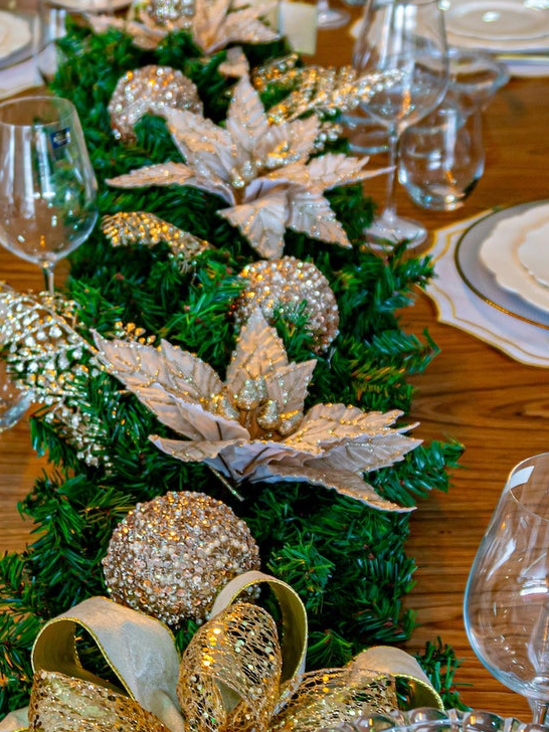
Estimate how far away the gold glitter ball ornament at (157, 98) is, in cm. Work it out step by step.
Edges: (110, 123), (195, 86)
True span ~ 7.9 cm
Span in pixels = sqrt((195 - 110)**2 + (123 - 86)**2) = 93 px
Focal length ~ 1340 px
Distance = focal length * true span / span in pixels = 1340 * 7.9 / 93 = 113.8 cm
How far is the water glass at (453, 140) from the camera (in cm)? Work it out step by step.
Edges: (468, 52), (427, 208)
True span ~ 15.0 cm
Span in pixels = sqrt((468 - 427)**2 + (208 - 52)**2) = 161 px
Distance = focal length * true span / span in pixels = 1340 * 15.0 / 161 = 124.8 cm
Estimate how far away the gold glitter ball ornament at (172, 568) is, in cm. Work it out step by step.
Edges: (117, 602), (224, 502)
True span ~ 7.7 cm
Span in pixels = sqrt((224 - 117)**2 + (602 - 502)**2) = 146 px
Distance = focal length * true span / span in pixels = 1340 * 7.7 / 146 = 70.7 cm
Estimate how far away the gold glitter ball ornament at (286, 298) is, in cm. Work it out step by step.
Edges: (232, 310), (338, 310)
True span ~ 6.9 cm
Span in pixels = 338 - 232 = 106 px
Distance = focal length * true span / span in pixels = 1340 * 6.9 / 106 = 87.2 cm
